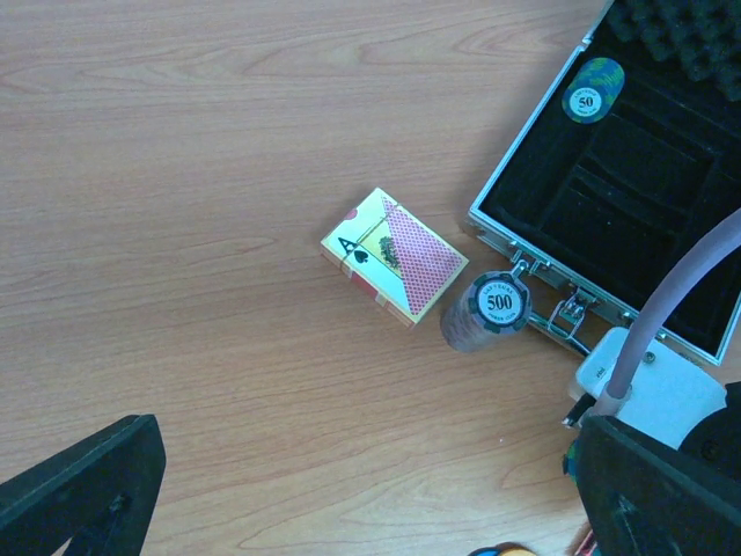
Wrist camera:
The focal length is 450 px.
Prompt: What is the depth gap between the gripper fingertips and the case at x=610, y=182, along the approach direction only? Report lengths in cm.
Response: 30.6 cm

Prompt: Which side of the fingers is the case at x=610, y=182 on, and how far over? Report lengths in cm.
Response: right: 20.3 cm

